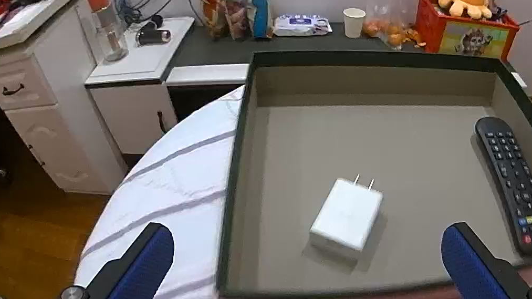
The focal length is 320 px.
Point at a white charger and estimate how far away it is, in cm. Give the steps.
Location: (347, 221)
Edges: (322, 206), (371, 231)
Apparent span = √((371 - 322)² + (231 - 206)²) = 55 px
Actual span ≈ 4.0 cm
Depth = focal length · actual span / apparent span = 320 · 4.0 / 55 = 23.3 cm
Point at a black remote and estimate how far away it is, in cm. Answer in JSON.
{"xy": [514, 186], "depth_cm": 24.6}
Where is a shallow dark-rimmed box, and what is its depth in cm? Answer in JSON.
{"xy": [260, 123], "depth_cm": 32.0}
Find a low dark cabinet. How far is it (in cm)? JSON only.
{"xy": [208, 44], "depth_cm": 104.5}
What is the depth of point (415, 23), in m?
1.118
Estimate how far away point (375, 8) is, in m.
1.041
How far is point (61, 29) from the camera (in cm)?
72.5
